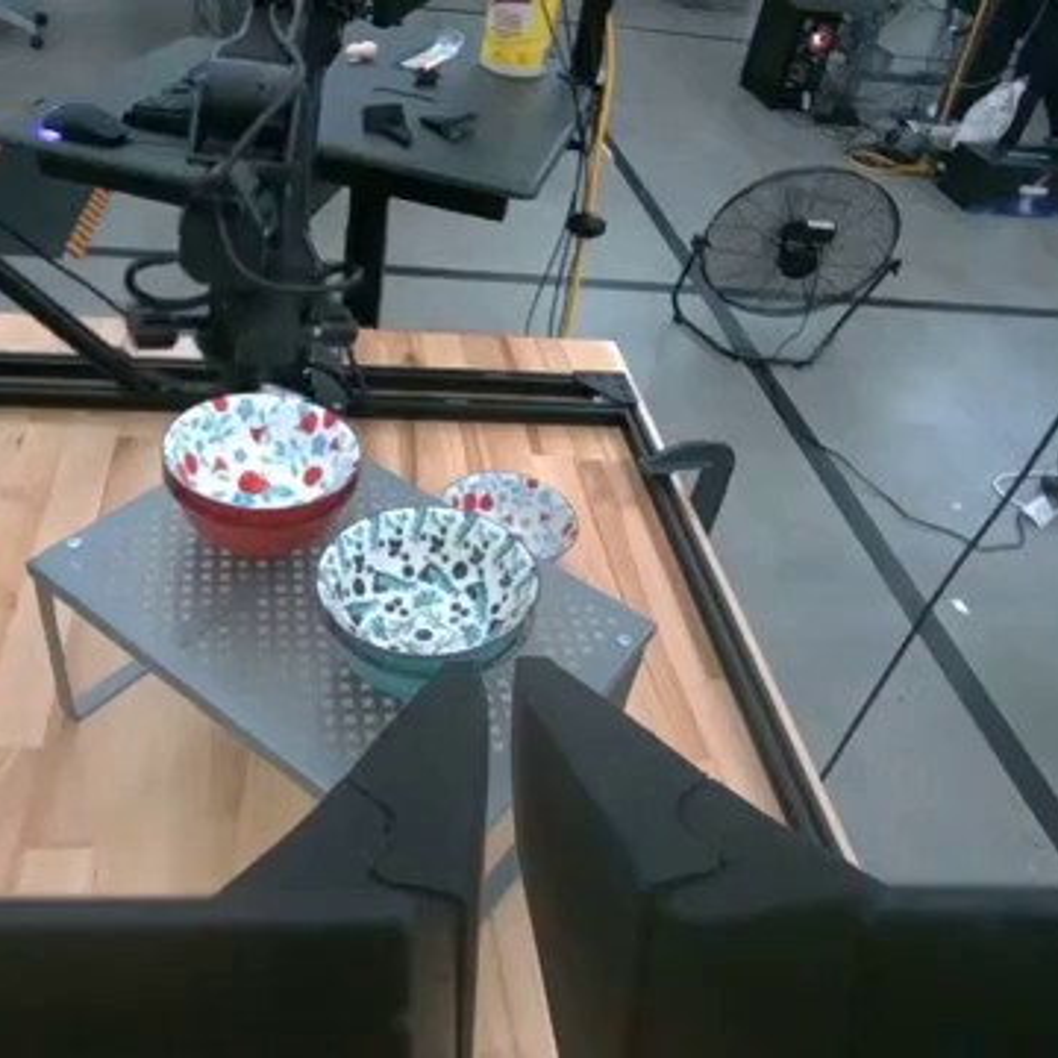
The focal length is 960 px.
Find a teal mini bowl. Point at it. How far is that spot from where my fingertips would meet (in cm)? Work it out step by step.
Where the fingertips would meet: pixel (504, 697), depth ≈ 10.9 cm
Teal mini bowl: pixel (424, 571), depth ≈ 50.0 cm
Forward = object depth − fingertip depth = 50.0 − 10.9 = 39.1 cm
Right of the fingertips ≈ -0.4 cm
Down from the fingertips ≈ 0.1 cm
Straight-line distance = √(forward² + right² + down²) = √(39.1² + (-0.4)² + 0.1²) = 39.1 cm
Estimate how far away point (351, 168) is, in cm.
115.7
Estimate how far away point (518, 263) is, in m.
3.098
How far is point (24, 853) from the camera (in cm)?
59.0
